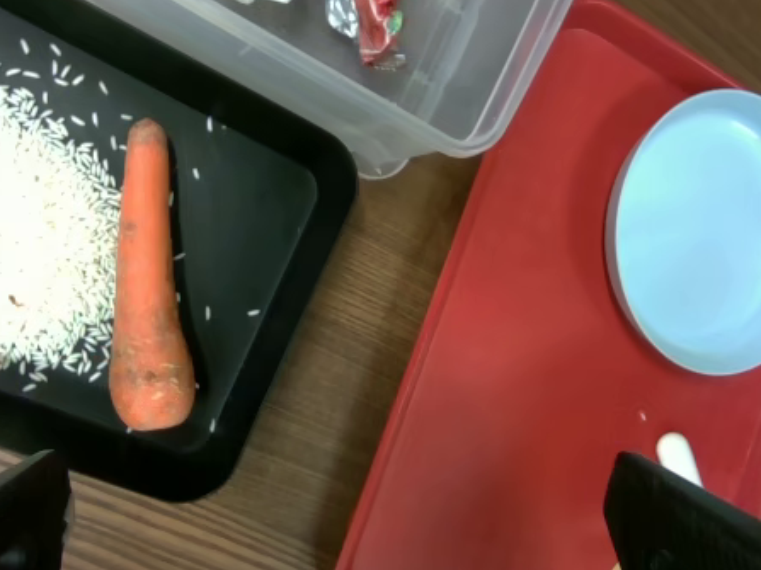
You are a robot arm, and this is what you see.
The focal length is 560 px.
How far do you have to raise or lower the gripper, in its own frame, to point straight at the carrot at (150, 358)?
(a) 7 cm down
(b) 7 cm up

a

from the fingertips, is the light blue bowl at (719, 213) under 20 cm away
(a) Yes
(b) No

b

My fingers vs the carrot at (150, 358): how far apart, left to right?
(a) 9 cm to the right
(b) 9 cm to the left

b

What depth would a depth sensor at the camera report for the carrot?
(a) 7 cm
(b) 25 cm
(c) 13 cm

b

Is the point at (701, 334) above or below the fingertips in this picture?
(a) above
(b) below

a

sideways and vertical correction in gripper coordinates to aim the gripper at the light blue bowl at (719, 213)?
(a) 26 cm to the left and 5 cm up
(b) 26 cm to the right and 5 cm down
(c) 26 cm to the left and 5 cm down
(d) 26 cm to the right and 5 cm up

b

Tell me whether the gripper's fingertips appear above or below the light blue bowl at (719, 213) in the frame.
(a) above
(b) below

b

